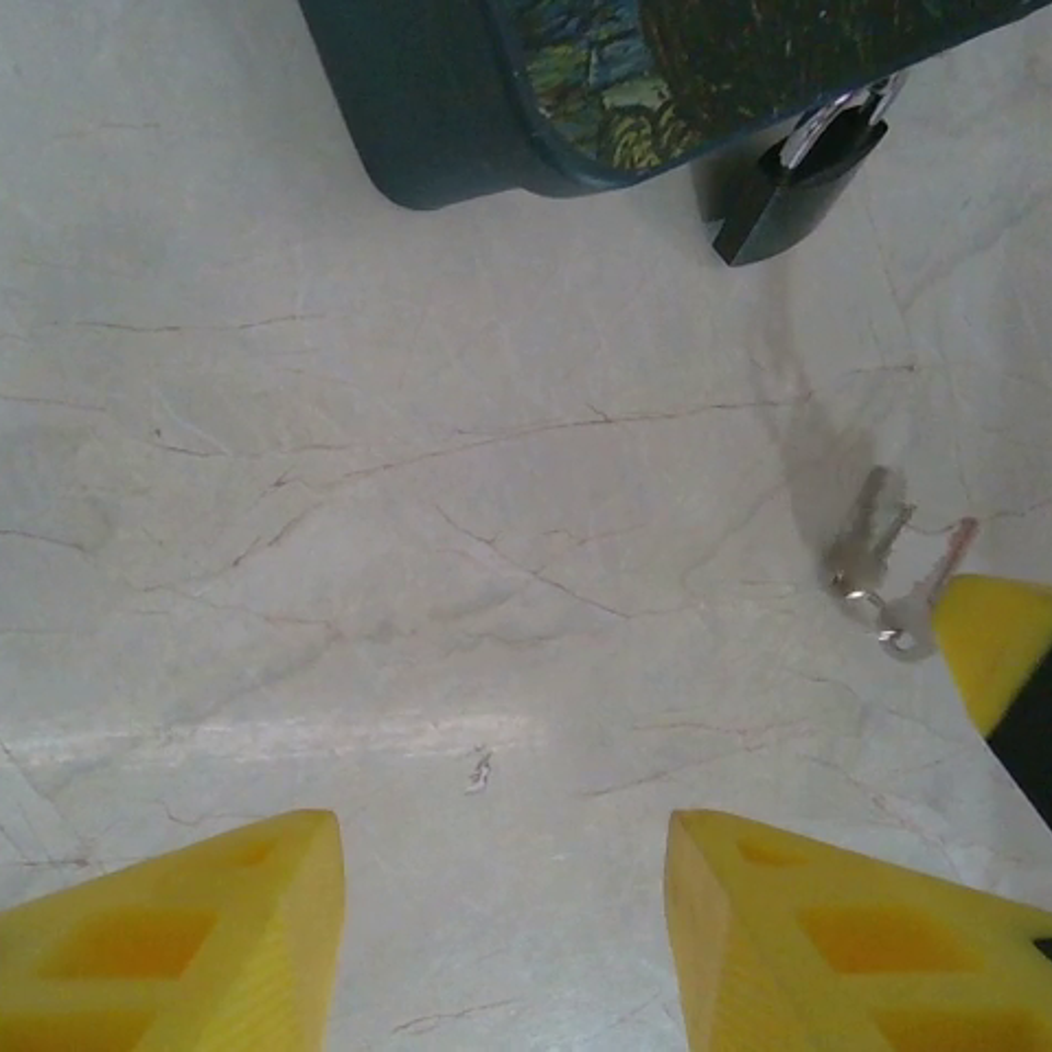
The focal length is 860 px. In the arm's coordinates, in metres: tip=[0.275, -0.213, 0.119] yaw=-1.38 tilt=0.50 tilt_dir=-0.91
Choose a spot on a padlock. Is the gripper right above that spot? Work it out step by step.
Padlock: pixel (785, 191)
Where the gripper would land: (293, 596)
Error right in the image ≈ 0.097 m
Error up in the image ≈ 0.081 m
Image right, in the arm's axes = (cos(yaw), sin(yaw)) = (cos(-1.38), sin(-1.38)) = (0.190, -0.982)
Image up, in the arm's axes = (-sin(yaw), cos(yaw)) = (0.982, 0.190)
Move = error right · image right + error up · image up = 0.097 · (0.190, -0.982) + 0.081 · (0.982, 0.190) = (0.098, -0.080) m
Target = tip + move = (0.275, -0.213) + (0.098, -0.080) = (0.373, -0.293) m
Length of the move = √(0.098² + (-0.080)²) = 0.127 m
Lined up (within 0.02 m)? 0.127 ≥ 0.02, so no
